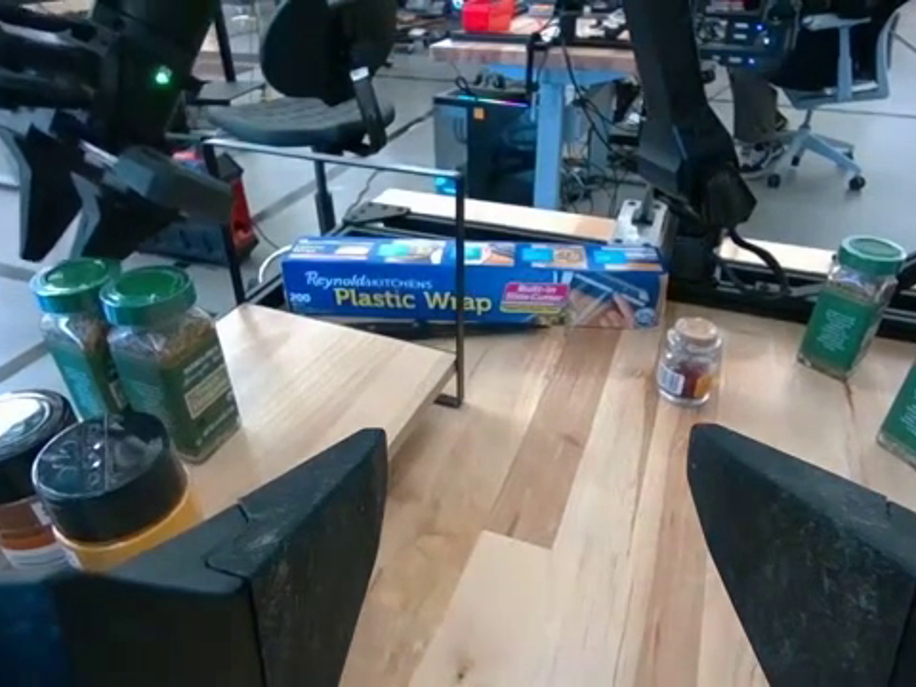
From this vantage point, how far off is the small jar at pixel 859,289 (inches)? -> 18.2in
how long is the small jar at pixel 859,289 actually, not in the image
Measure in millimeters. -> 113mm
